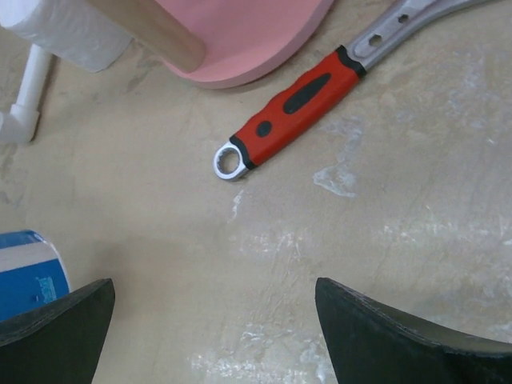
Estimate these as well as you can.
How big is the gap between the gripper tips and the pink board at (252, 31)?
roughly 20.8 centimeters
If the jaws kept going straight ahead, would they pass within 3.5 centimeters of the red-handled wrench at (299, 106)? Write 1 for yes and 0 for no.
0
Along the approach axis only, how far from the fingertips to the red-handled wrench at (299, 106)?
roughly 14.9 centimeters
